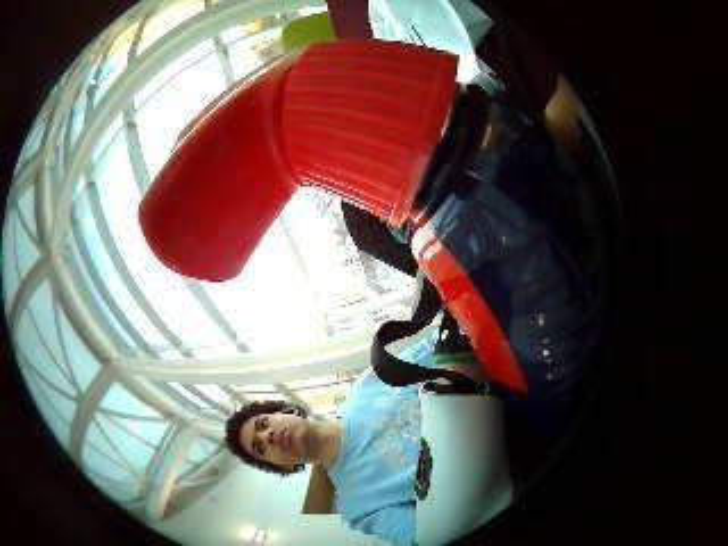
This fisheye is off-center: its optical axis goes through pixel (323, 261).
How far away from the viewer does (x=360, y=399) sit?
381 mm

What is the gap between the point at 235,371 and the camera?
144.5 centimetres

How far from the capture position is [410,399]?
301 millimetres

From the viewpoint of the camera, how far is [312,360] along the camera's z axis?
4.306ft

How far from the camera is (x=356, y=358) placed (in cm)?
125.6

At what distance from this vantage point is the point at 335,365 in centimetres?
129.0

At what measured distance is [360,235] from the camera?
2.553ft

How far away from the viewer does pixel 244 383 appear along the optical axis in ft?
4.88

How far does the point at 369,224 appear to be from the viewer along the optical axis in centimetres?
74.5
